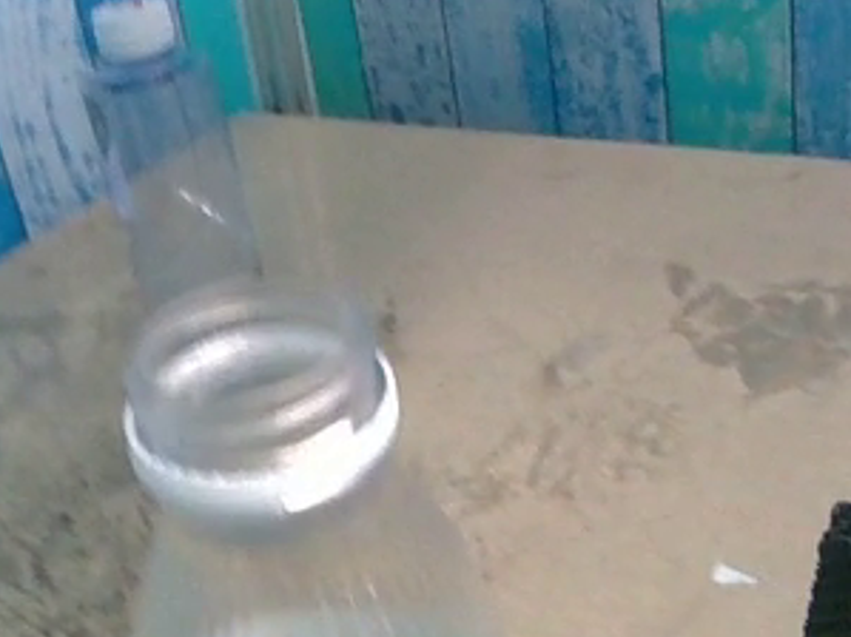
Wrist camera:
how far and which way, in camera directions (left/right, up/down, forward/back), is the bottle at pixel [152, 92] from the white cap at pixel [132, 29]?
right 0.7 centimeters, then down 2.5 centimeters, then forward 0.5 centimeters
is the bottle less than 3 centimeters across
no
